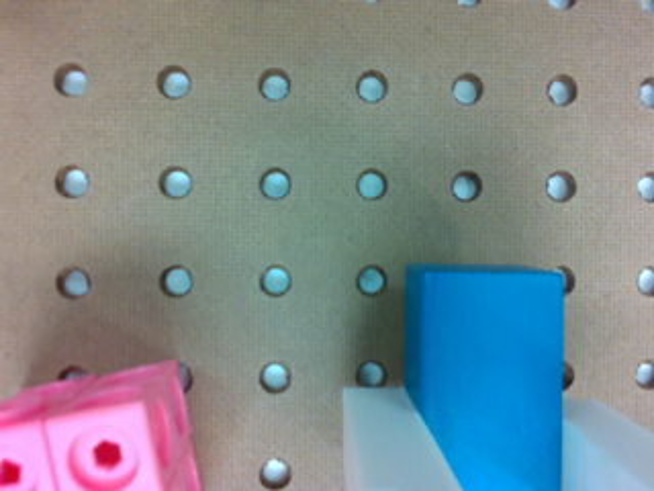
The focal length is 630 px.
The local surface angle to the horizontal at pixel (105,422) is 8 deg.
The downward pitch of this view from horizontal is 86 deg.
